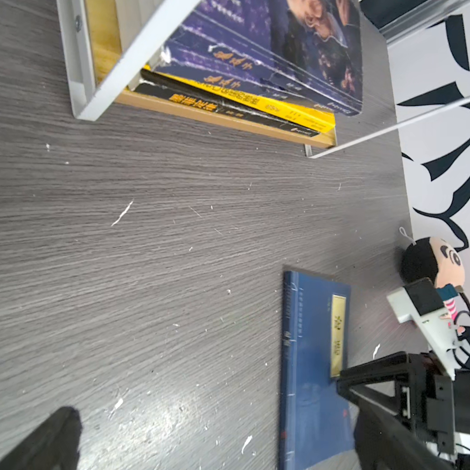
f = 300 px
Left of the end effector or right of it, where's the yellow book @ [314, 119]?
Right

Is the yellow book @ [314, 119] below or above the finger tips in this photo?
Above

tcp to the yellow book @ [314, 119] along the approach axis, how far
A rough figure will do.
~9 in

